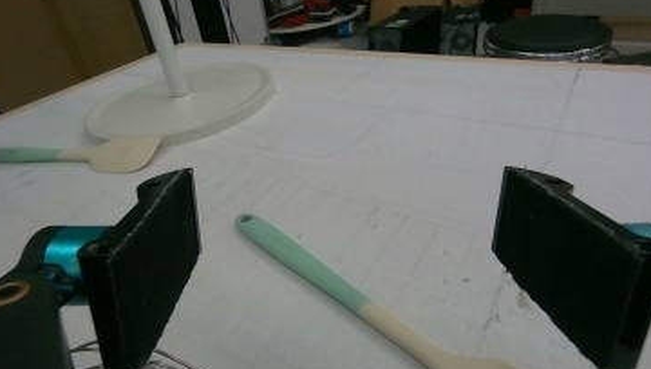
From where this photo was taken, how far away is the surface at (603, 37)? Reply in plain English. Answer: The estimated depth of the surface at (603, 37) from the camera is 105 cm.
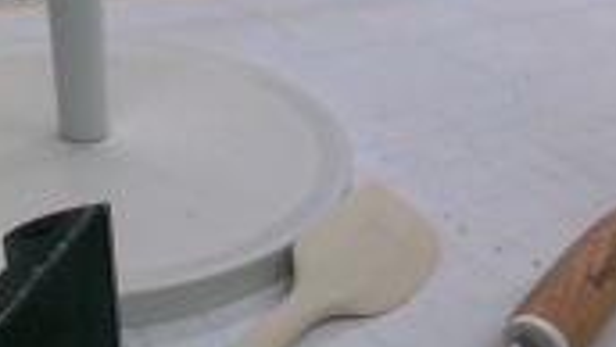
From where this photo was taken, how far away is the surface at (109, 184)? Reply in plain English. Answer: The estimated depth of the surface at (109, 184) from the camera is 27 cm.
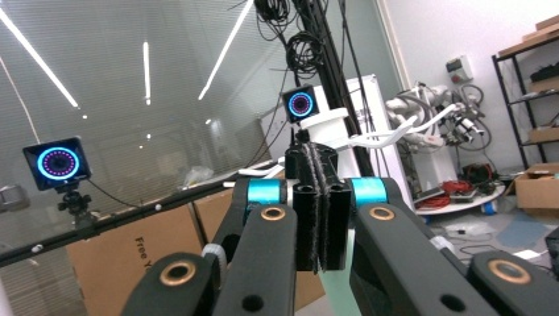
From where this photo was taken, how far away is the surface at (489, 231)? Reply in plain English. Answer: The estimated depth of the surface at (489, 231) from the camera is 211 cm.
